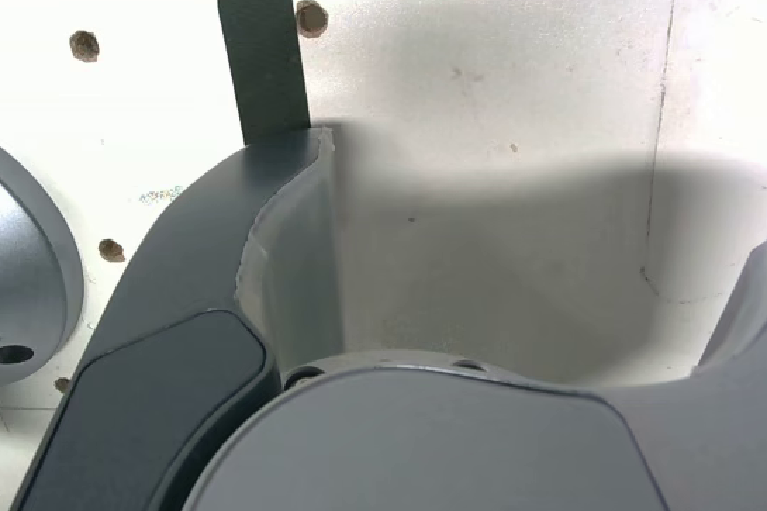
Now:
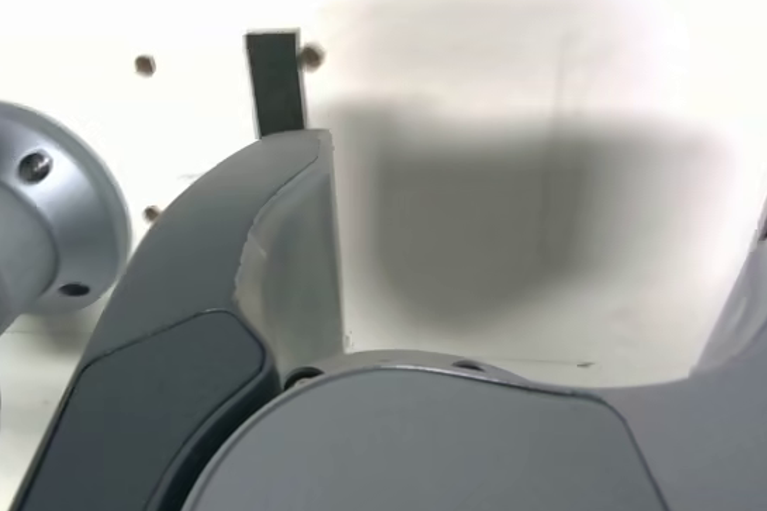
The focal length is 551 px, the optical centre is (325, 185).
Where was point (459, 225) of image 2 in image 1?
[516, 249]
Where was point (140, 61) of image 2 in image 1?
[77, 40]
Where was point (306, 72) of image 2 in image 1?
[302, 46]
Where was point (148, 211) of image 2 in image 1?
[107, 243]
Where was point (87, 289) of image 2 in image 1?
[30, 352]
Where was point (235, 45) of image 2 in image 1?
[208, 9]
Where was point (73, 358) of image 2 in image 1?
[26, 437]
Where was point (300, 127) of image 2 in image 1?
[299, 126]
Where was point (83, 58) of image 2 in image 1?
[5, 43]
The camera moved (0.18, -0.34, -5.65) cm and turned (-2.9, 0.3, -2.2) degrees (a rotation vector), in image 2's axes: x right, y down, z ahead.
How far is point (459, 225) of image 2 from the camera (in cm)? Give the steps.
Match in image 1: (516, 249)
Lens distortion: small
Corrected for the turn = (516, 249) rotated by (2.9, -0.3, 2.2) degrees = (510, 228)
Parallax in x = 510 - 459 = 51 px
Pixels from centre = 510 - 325 = 185 px
Depth = (focal length * move right - pixels from centre * move ahead) / parallax = (551 * 0.18 - 185 * (-5.65)) / 51 = (99.18 - (-1045.25)) / 51 = 1144.43 / 51 = 22.4 cm
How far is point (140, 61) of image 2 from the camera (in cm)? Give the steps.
Match in image 1: (77, 40)
Lens distortion: small
Corrected for the turn = (77, 40) rotated by (2.9, -0.3, 2.2) degrees = (76, 0)
Parallax in x = 76 - 140 = -64 px
Pixels from centre = 76 - 325 = -249 px
Depth = (focal length * move right - pixels from centre * move ahead) / parallax = (551 * 0.18 - (-249) * (-5.65)) / (-64) = (99.18 - 1406.85) / (-64) = -1307.67 / (-64) = 20.4 cm
